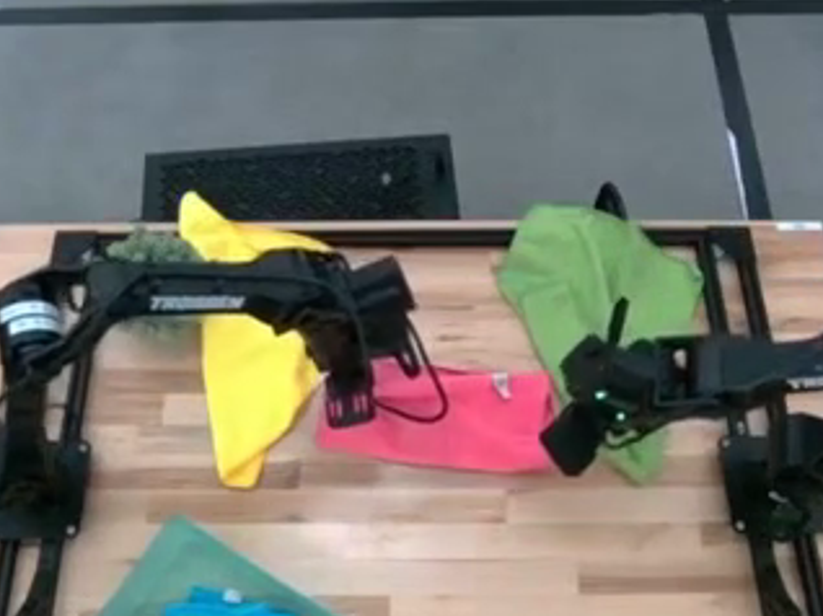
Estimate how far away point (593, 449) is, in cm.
90.8
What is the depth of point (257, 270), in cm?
79.5
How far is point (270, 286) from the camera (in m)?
0.791
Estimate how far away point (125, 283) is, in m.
0.715
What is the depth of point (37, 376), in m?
0.728
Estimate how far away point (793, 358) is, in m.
0.743
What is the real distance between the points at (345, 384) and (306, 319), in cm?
15.9
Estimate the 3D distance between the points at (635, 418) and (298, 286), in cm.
37.9
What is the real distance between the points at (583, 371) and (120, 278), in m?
0.449
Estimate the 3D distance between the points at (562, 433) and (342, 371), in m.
0.261
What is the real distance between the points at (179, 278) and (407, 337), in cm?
29.0
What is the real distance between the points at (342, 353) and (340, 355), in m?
0.005
